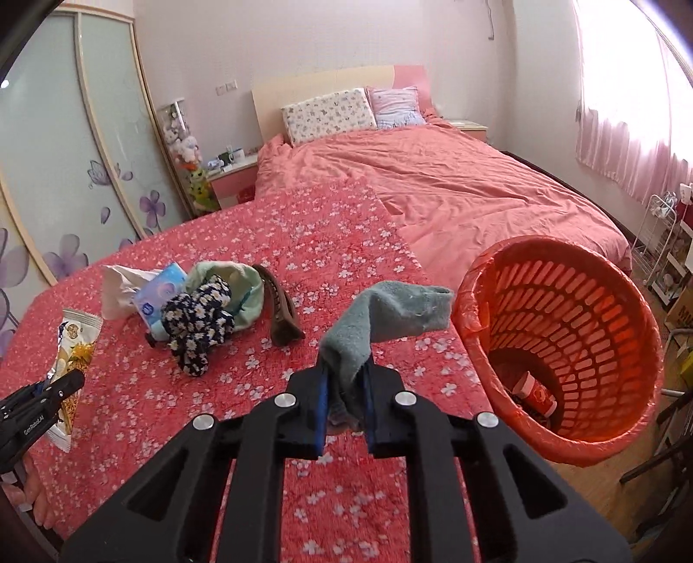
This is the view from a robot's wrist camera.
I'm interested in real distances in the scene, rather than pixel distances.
**Say how far the point at (324,270) is from the point at (199,100). Answer in a sentence.**
Measured point to point, the point at (324,270) and the point at (199,100) are 2292 millimeters apart.

**How far is the point at (324,270) from me, looking through this camera? Answer in a sentence.**
The camera depth at the point at (324,270) is 279 millimeters.

**delta depth the point at (199,100) vs the point at (388,206)? Answer in a sentence.**
In this image, the point at (199,100) is behind the point at (388,206) by roughly 699 millimeters.

**Let me know the depth of the point at (375,377). Answer in a sentence.**
The distance from the camera to the point at (375,377) comes out to 92 millimeters.

**Check if the point at (560,255) is closer to camera than the point at (326,54). Yes or no?**
yes

